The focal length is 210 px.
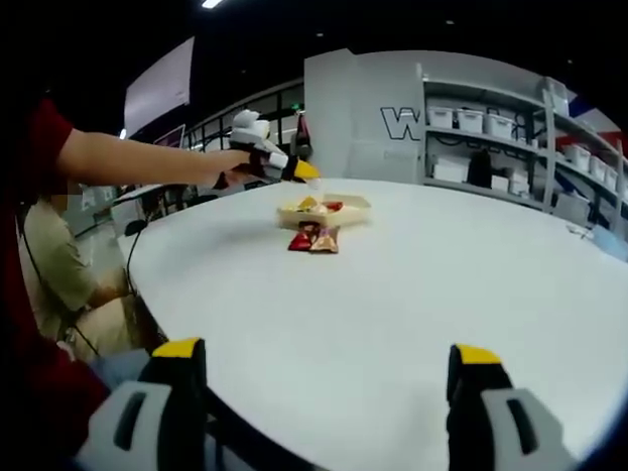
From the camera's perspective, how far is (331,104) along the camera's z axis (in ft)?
7.738

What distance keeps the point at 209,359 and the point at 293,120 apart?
3.657 metres

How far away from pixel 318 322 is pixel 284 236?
22.5cm

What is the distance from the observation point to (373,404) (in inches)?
3.77

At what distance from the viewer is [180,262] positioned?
296mm

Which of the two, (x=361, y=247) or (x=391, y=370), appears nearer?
(x=391, y=370)

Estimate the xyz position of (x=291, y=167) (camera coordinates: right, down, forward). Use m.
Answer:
(-0.039, -0.118, 0.355)

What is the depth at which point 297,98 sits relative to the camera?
2.979 metres

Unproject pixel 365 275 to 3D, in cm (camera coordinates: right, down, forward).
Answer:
(6.1, 4.8, 24.4)

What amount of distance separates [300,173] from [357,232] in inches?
5.79

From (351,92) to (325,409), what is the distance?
114.94 inches

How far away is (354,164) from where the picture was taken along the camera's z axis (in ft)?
4.429

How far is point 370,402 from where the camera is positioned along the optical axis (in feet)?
0.319

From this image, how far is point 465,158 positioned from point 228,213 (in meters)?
2.348

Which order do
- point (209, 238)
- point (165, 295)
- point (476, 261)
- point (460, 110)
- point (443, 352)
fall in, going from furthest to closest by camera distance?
point (460, 110)
point (209, 238)
point (476, 261)
point (165, 295)
point (443, 352)

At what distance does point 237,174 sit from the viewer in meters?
0.360

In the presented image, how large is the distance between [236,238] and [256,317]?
23.4 cm

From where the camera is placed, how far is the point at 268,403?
100mm

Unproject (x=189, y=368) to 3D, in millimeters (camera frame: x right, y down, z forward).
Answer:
(-57, 58, 69)

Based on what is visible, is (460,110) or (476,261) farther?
(460,110)

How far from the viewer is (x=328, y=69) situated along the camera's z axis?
2.172m

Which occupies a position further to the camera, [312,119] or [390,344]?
[312,119]

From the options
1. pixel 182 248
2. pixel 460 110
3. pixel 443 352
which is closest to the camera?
pixel 443 352
